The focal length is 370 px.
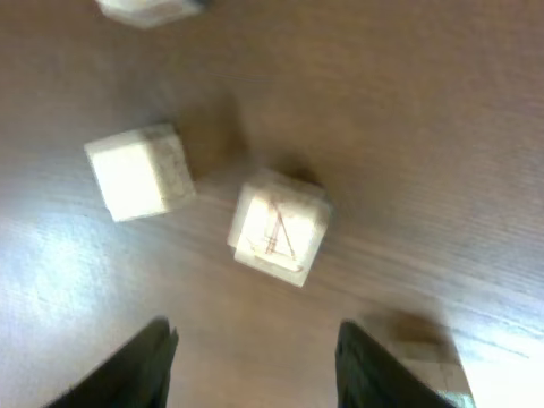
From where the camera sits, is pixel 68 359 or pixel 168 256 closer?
pixel 168 256

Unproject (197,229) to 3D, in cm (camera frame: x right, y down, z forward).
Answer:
(-3.8, 1.3, 18.6)

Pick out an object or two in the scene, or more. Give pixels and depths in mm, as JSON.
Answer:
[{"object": "red line drawing", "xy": [281, 227], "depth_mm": 141}, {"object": "brown wood-grain counter", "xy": [459, 135], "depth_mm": 148}, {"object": "plain cream cube", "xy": [138, 171], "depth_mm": 151}]

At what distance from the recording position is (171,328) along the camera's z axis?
0.677ft

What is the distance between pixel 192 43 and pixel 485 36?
0.385 feet

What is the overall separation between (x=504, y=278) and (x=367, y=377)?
0.118 meters

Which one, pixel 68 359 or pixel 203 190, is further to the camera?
pixel 68 359

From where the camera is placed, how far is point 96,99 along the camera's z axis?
181 millimetres

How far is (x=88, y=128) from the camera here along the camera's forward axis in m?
0.186

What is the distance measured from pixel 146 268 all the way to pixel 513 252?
6.86 inches

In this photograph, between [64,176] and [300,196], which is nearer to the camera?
[300,196]

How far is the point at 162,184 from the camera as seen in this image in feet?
0.496

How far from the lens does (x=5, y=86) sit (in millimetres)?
192

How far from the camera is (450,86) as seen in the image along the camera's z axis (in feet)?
0.474

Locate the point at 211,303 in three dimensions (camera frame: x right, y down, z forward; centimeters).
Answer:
(-3.3, 5.3, 19.5)

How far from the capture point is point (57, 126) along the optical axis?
19.0 centimetres

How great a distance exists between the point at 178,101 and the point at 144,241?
7.7 centimetres

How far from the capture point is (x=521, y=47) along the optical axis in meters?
0.136
